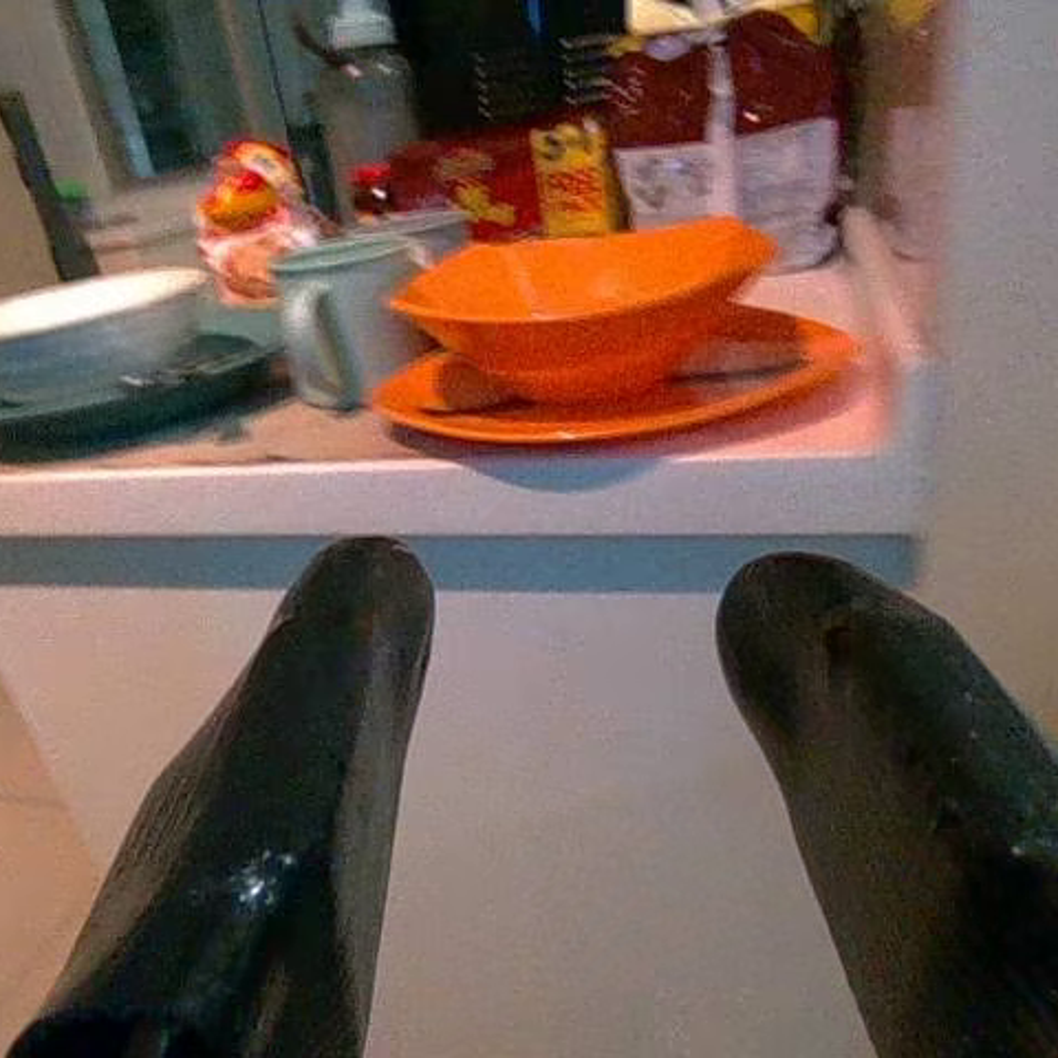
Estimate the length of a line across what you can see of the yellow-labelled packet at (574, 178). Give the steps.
Real size ≈ 5.3 cm
Opposite edges: (536, 184), (608, 173)
Size in pixels = √((608 − 536)² + (184 − 173)²) = 73 px
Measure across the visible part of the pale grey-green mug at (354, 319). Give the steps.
Real size ≈ 6.4 cm
Opposite edges: (278, 312), (403, 324)
Size in pixels = √((403 − 278)² + (324 − 312)²) = 126 px
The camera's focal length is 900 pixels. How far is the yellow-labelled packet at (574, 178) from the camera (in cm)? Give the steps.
Distance = focal length × real size ÷ size in pixels = 900 × 5.3 ÷ 73 = 65.3 cm
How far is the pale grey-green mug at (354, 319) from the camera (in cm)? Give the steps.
Distance = focal length × real size ÷ size in pixels = 900 × 6.4 ÷ 126 = 45.7 cm
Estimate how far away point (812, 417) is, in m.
0.36
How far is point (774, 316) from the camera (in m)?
0.46
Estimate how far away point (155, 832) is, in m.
0.06
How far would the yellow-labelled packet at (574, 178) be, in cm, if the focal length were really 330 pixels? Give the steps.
Distance = focal length × real size ÷ size in pixels = 330 × 5.3 ÷ 73 = 24.0 cm
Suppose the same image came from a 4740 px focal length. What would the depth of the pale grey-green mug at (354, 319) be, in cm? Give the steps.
Distance = focal length × real size ÷ size in pixels = 4740 × 6.4 ÷ 126 = 240.8 cm
